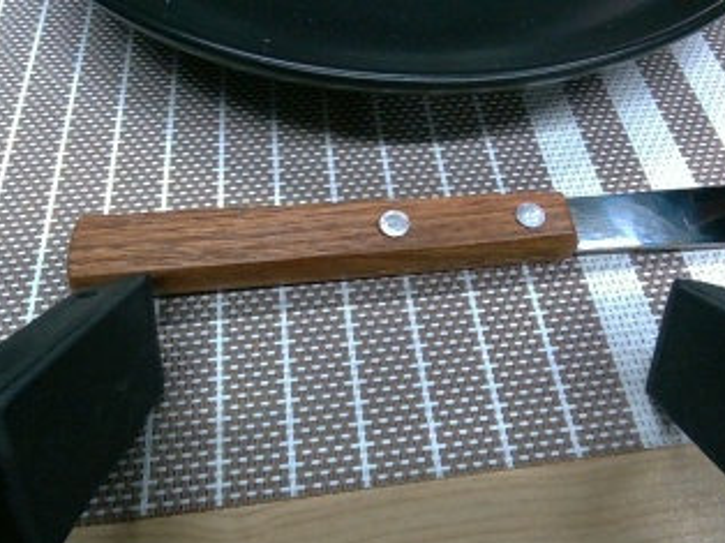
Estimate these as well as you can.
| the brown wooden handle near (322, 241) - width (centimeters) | 1.5 |
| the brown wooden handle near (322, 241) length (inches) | 3.8 |
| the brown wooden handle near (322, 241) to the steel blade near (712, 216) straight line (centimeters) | 8.4 |
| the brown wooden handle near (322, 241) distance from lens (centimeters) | 9.6 |
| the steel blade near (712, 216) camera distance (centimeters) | 10.7 |
